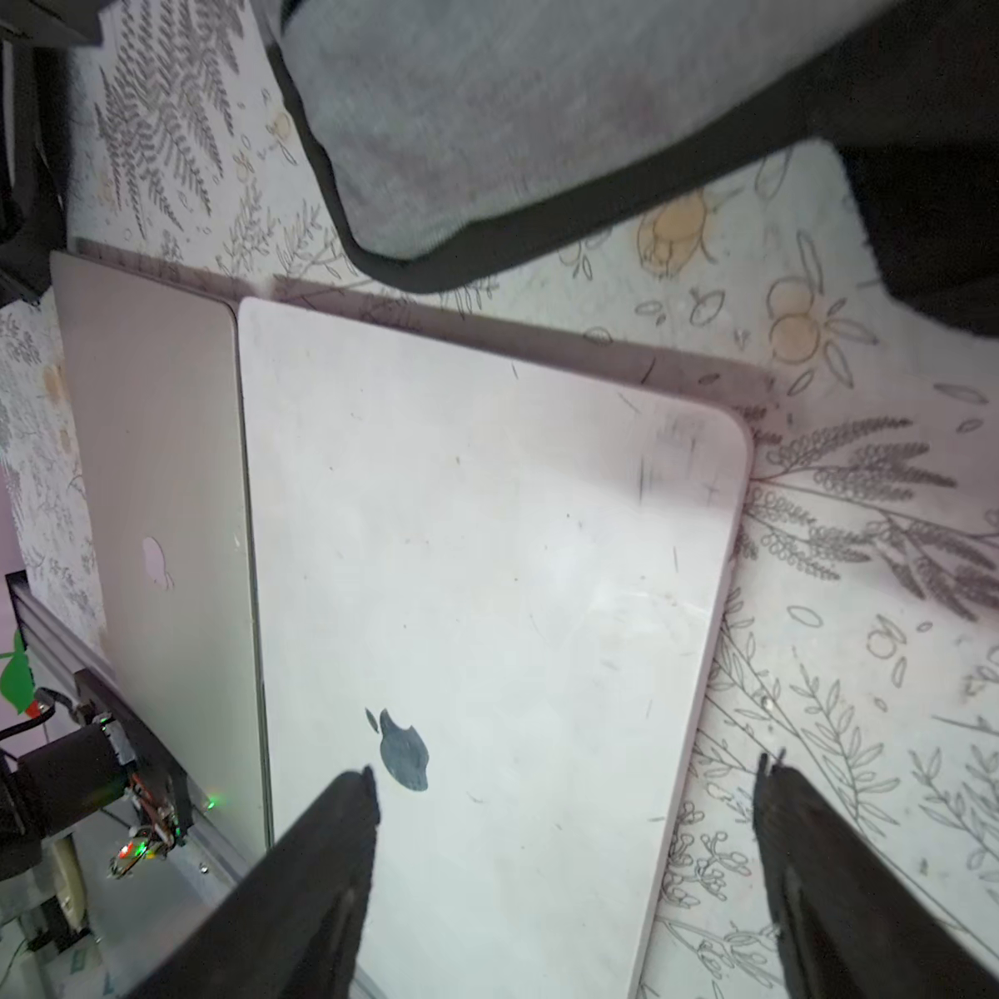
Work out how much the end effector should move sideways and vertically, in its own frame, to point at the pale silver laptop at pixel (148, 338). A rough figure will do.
Left by 21 centimetres, then up by 3 centimetres
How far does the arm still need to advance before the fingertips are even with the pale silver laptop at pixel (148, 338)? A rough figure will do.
Approximately 22 centimetres
